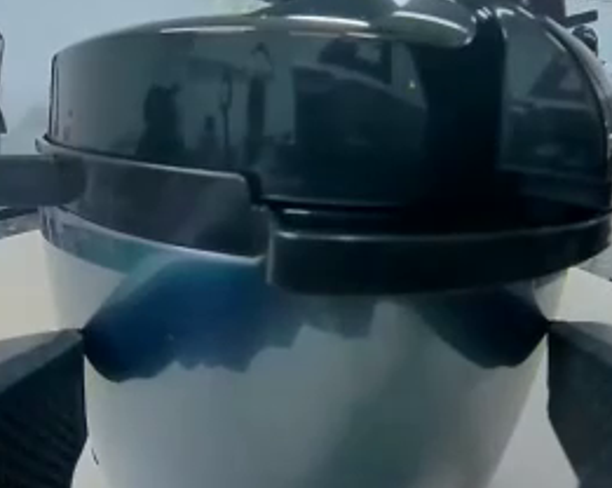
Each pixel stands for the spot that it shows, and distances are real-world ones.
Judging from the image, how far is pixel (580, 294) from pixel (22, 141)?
10.8 ft
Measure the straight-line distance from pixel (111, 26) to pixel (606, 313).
12.3 ft
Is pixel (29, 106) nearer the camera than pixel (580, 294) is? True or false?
false
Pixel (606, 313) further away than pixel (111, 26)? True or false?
false
